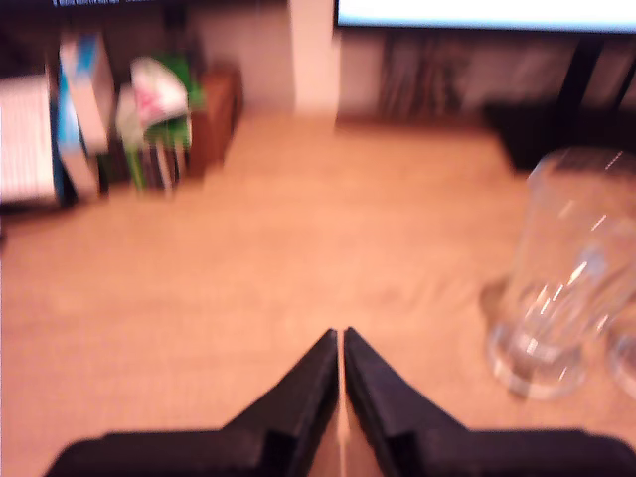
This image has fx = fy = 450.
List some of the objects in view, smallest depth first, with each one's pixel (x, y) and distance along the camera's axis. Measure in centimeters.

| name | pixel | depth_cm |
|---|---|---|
| white book | [26, 152] | 33.6 |
| brown box | [213, 127] | 40.0 |

